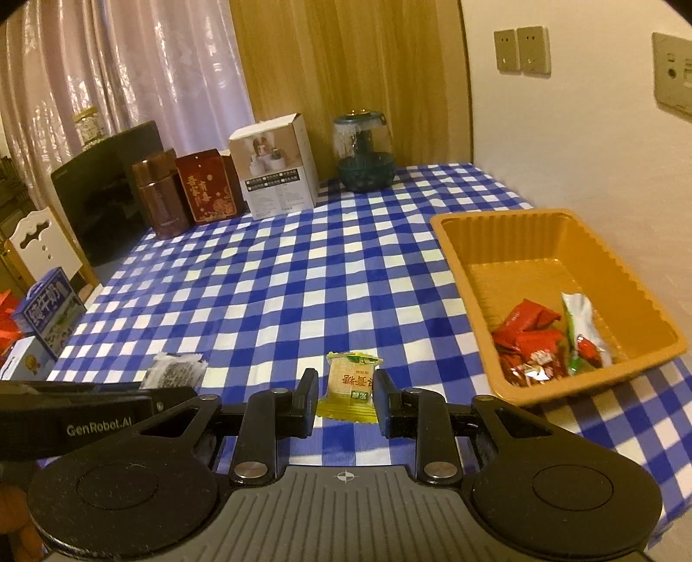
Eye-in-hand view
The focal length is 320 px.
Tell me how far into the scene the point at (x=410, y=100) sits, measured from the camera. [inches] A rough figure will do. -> ~25 in.
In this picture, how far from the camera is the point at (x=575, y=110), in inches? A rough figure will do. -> ~13 in.
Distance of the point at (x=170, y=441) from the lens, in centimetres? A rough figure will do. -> ~6 cm.
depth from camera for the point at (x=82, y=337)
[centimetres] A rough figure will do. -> ~43 cm.
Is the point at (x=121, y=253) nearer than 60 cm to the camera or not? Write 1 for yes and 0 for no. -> 0
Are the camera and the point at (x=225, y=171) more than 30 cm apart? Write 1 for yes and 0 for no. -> 1
